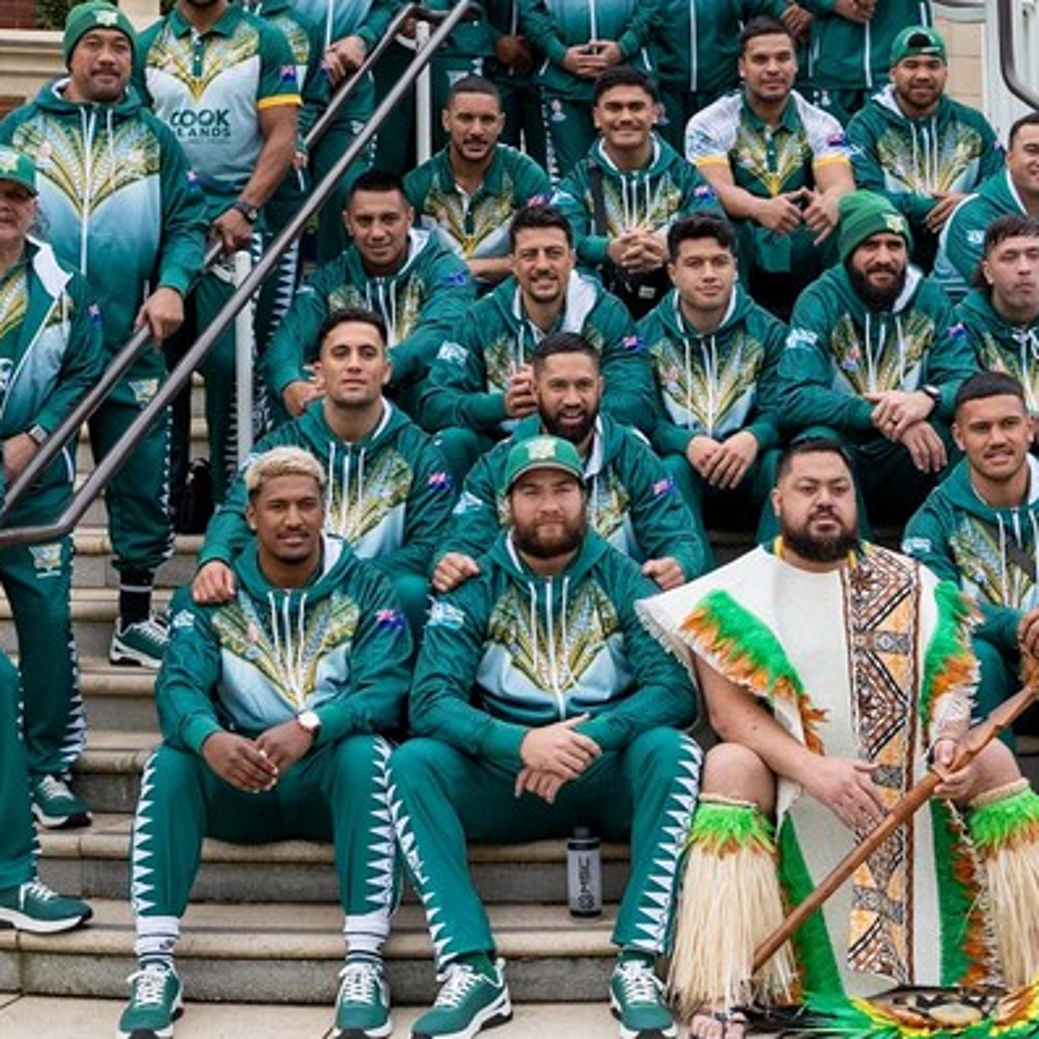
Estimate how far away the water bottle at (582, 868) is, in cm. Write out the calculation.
Endpoints: (582, 828), (585, 918)
Actual span ≈ 24.1 cm
Span in the image = √((585 - 582)² + (918 - 828)²) = 90 px
Focal length ≈ 2320 px
Depth = focal length × actual span / span in the image = 2320 × 24.1 / 90 = 621.2 cm
